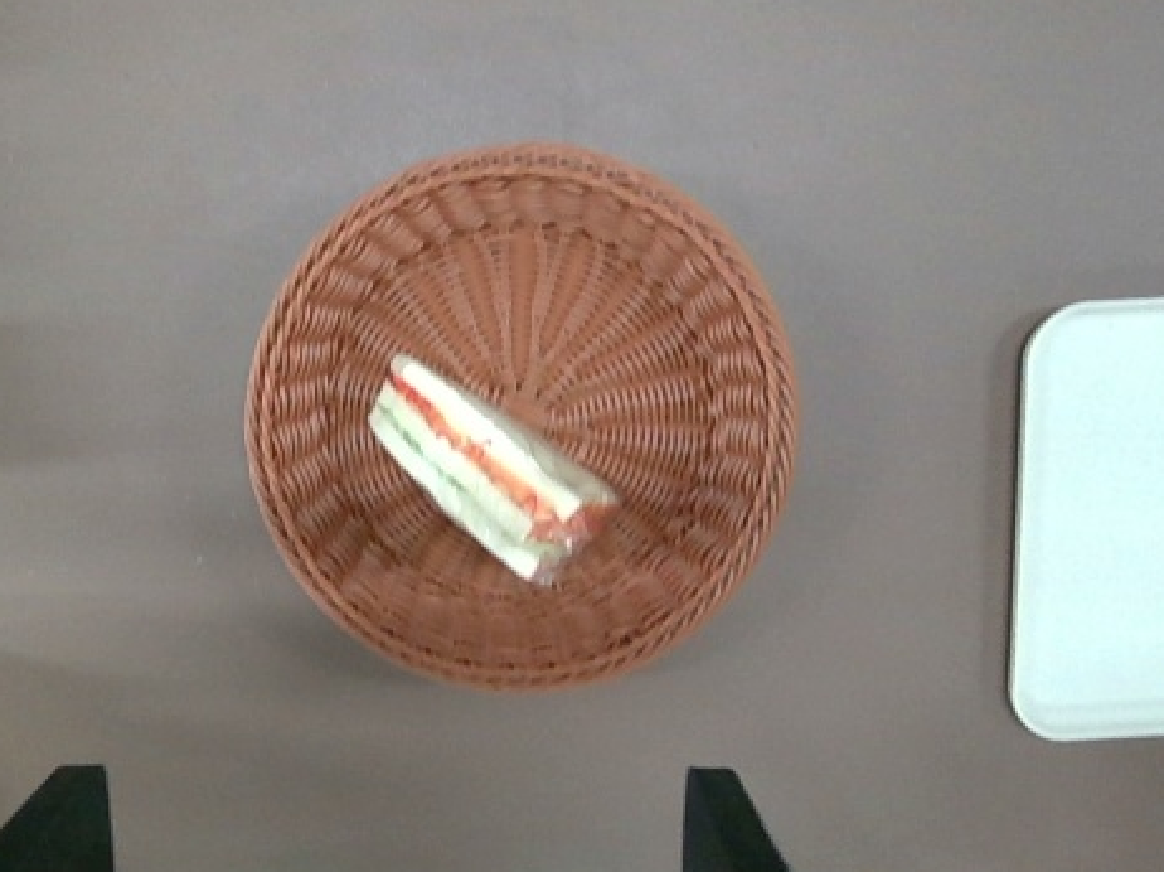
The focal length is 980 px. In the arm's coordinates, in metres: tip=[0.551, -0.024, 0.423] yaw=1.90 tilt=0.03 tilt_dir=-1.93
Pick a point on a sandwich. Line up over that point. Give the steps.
Sandwich: pixel (490, 470)
Going straight down, the gripper lands at: (463, 478)
Offset right in the picture ≈ 0.013 m
Offset up in the picture ≈ 0.005 m
Picture right, in the arm's axes = (cos(yaw), sin(yaw)) = (cos(1.90), sin(1.90)) = (-0.323, 0.946)
Picture up, in the arm's axes = (-sin(yaw), cos(yaw)) = (-0.946, -0.323)
Move = offset right * picture right + offset up * picture up = 0.013 * (-0.323, 0.946) + 0.005 * (-0.946, -0.323) = (-0.009, 0.011) m
Goal = tip + move = (0.551, -0.024) + (-0.009, 0.011) = (0.542, -0.013) m
Distance to move = sqrt((-0.009)^2 + 0.011^2) = 0.014 m
Lined up before moving (within 0.02 m)? 0.014 < 0.02, so yes
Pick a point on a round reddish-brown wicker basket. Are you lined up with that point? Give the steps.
Round reddish-brown wicker basket: pixel (676, 278)
Going straight down, the gripper lands at: (463, 478)
Offset right in the picture ≈ 0.115 m
Offset up in the picture ≈ 0.099 m
Picture right, in the arm's axes = (cos(yaw), sin(yaw)) = (cos(1.90), sin(1.90)) = (-0.323, 0.946)
Picture up, in the arm's axes = (-sin(yaw), cos(yaw)) = (-0.946, -0.323)
Move = offset right * picture right + offset up * picture up = 0.115 * (-0.323, 0.946) + 0.099 * (-0.946, -0.323) = (-0.131, 0.077) m
Goal = tip + move = (0.551, -0.024) + (-0.131, 0.077) = (0.420, 0.053) m
Distance to move = sqrt((-0.131)^2 + 0.077^2) = 0.152 m
Lined up (within 0.02 m)? 0.152 >= 0.02, so no
